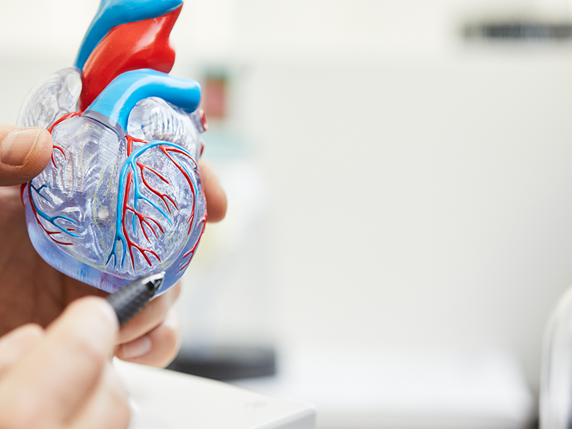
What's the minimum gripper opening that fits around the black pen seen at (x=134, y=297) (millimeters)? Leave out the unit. 11
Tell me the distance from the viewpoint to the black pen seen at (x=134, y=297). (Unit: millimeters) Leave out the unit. 400
